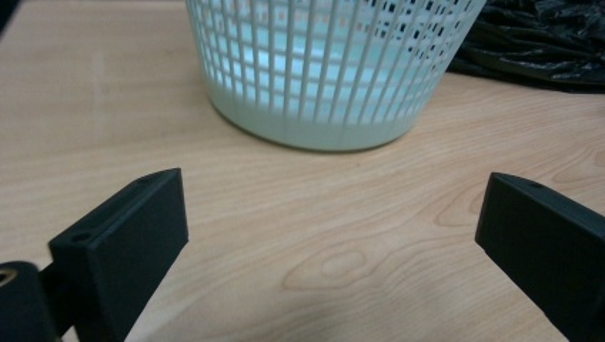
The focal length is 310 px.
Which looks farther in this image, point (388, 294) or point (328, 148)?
point (328, 148)

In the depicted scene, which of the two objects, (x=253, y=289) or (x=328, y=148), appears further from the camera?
(x=328, y=148)

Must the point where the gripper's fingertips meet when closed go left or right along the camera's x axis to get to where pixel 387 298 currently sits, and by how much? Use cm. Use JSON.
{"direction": "right", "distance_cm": 2.9}

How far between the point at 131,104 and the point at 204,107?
0.179 ft

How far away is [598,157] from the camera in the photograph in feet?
0.829

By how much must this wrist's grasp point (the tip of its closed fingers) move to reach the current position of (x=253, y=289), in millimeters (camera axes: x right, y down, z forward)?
(-32, 46, 24)

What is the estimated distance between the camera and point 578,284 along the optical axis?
0.065 metres

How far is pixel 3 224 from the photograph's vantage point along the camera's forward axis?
149 mm

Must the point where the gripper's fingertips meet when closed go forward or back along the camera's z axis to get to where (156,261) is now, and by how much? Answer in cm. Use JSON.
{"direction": "back", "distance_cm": 3.7}

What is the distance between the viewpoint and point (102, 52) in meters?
0.302

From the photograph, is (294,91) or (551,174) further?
(551,174)

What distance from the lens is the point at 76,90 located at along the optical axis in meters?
0.245

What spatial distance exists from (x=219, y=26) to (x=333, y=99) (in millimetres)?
77

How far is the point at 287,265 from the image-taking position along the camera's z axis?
0.148 metres

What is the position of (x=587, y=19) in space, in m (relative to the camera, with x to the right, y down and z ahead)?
(0.309, -0.166, 0.336)

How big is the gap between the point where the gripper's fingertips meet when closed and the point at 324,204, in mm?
68

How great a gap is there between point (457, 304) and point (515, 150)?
6.47 inches

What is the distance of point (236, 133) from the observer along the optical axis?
0.224 metres

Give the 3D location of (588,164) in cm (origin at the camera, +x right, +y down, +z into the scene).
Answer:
(22.7, -0.5, 24.4)

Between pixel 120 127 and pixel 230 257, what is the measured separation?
13.4cm

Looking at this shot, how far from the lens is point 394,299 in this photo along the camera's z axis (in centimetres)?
14.1

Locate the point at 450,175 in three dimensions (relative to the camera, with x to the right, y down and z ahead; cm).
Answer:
(10.2, 0.3, 21.3)

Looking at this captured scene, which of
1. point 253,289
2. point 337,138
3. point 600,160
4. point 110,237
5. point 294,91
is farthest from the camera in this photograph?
point 600,160

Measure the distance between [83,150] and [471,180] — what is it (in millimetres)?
256

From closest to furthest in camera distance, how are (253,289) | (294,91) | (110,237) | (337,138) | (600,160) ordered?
(110,237) < (253,289) < (294,91) < (337,138) < (600,160)

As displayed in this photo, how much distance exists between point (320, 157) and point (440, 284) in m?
0.105

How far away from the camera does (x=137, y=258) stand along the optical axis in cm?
6.9
